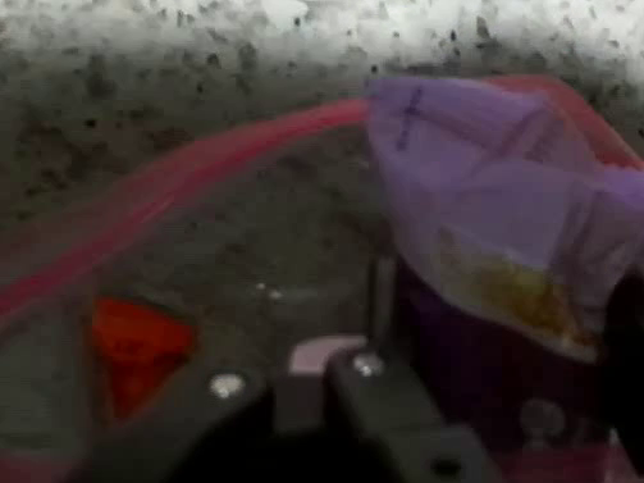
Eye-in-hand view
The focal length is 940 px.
The 3D distance between the purple packet at [484, 174] and the spot at pixel [627, 78] comes to 0.080 m.
Weighing the purple packet at [484, 174] against the spot at pixel [627, 78] for camera distance, the nearer is the purple packet at [484, 174].
The spot at pixel [512, 244] sits 0.147 m from the camera.
The spot at pixel [154, 436] appears at a camera distance of 0.110 m.
Relative to the camera, the spot at pixel [305, 260] sits at a depth of 0.229 m.
